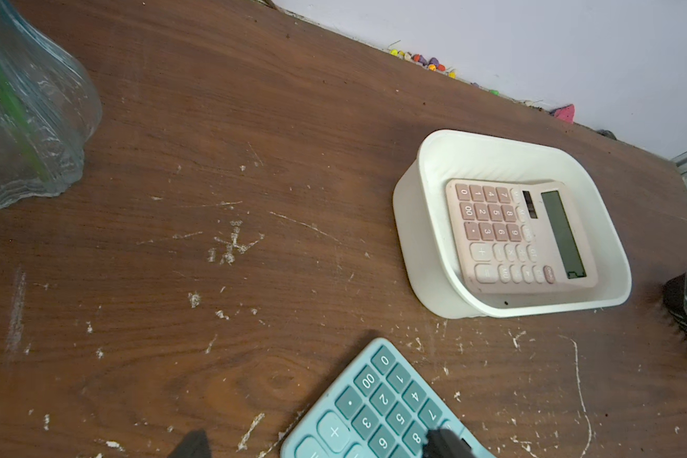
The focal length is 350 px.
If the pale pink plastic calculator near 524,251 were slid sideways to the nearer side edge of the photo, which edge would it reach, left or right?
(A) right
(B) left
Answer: (A) right
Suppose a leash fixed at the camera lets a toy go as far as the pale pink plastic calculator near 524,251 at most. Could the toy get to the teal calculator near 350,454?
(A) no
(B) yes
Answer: (B) yes
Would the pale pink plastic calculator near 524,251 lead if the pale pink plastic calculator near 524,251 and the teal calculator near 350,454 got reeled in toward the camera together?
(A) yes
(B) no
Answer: (B) no
